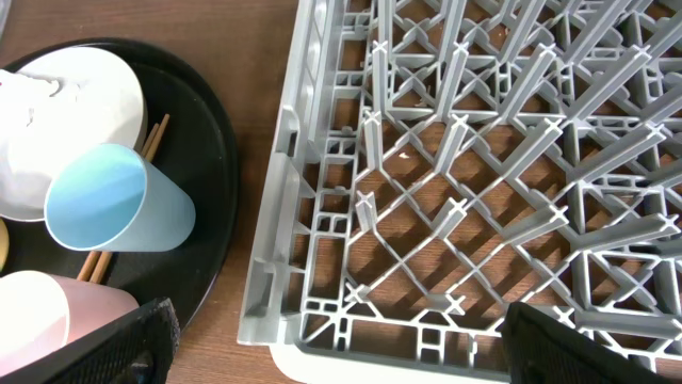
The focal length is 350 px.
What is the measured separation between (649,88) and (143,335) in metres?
0.390

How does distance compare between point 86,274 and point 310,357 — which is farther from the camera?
point 86,274

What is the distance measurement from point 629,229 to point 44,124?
52.2 cm

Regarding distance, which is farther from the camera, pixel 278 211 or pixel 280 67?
pixel 280 67

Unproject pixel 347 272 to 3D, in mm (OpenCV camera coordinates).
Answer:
(8, 66, 281)

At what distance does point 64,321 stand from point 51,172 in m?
0.167

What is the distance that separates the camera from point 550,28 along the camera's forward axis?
12.62 inches

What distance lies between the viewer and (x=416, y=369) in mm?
231

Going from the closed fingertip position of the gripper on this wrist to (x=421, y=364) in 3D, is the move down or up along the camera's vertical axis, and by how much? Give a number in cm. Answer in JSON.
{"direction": "down", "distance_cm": 8.6}

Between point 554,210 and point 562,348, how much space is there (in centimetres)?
13.7

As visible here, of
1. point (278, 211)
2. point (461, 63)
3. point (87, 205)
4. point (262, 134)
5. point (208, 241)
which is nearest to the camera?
point (278, 211)

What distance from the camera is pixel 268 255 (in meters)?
0.199

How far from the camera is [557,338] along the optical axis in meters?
0.072

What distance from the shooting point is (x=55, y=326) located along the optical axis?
26.1 cm

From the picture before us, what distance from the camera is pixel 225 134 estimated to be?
1.059ft

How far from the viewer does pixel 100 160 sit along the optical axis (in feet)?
0.822

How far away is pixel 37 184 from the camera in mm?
346

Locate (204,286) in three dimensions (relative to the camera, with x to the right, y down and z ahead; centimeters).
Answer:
(-10.9, 7.8, 28.2)

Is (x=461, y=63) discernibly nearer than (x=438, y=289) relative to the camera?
Yes

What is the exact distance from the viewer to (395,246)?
28.4 centimetres

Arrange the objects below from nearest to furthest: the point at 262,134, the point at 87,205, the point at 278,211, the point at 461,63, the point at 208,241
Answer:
the point at 278,211
the point at 461,63
the point at 87,205
the point at 208,241
the point at 262,134

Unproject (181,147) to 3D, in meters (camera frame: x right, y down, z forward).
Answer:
(-0.152, -0.042, 0.335)

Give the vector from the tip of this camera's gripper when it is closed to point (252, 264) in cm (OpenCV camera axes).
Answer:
(-4.8, 0.6, 9.8)

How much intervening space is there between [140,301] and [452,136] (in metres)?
0.287

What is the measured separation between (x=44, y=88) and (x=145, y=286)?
25.6 cm

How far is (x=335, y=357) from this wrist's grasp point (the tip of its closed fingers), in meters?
0.164

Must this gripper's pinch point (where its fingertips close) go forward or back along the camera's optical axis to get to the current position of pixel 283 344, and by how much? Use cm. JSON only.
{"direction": "forward", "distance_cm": 13.1}
